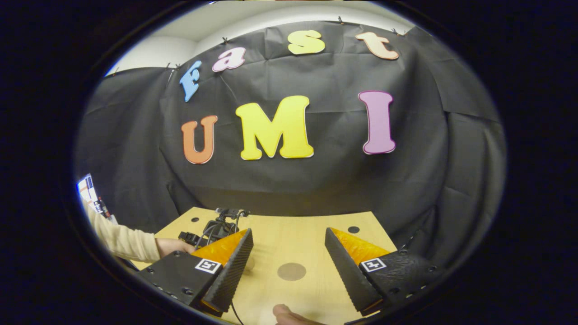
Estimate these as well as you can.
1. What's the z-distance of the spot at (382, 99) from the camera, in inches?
18.2 in
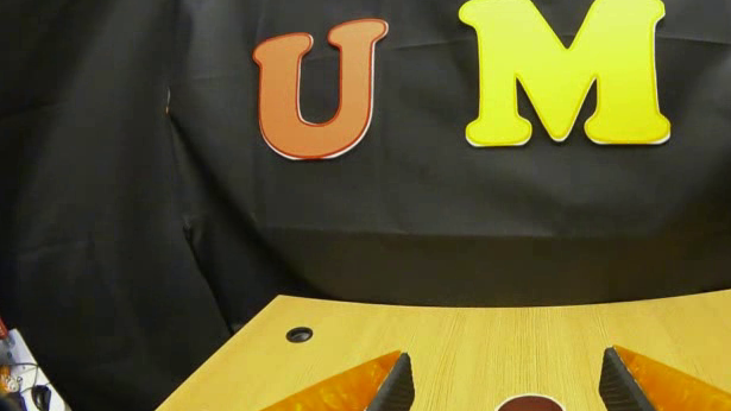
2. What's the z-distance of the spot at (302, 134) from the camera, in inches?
25.3 in
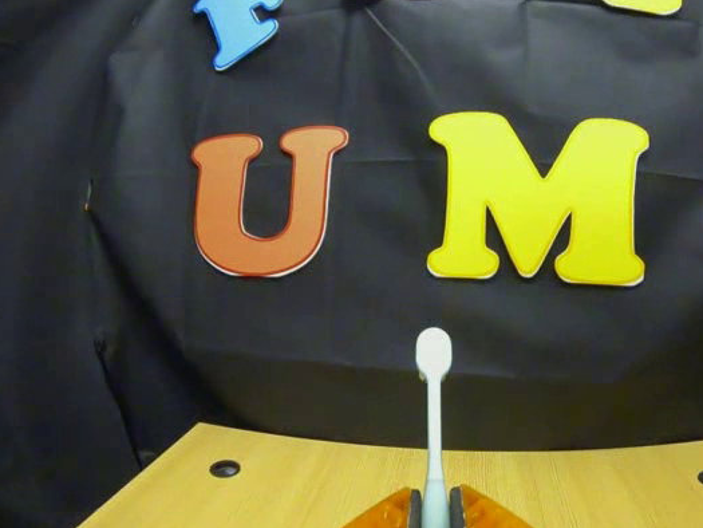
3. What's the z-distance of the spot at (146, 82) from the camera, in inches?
29.2 in
